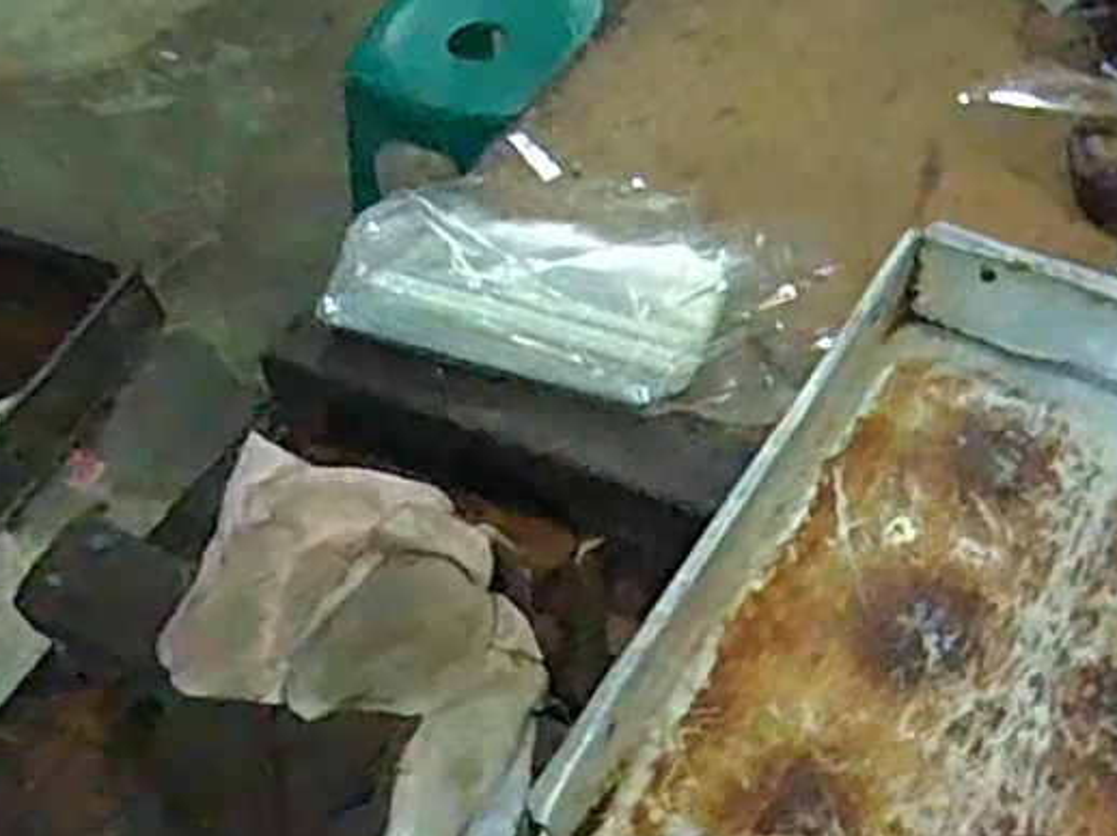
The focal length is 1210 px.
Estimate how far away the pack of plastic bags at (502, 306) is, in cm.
68.8
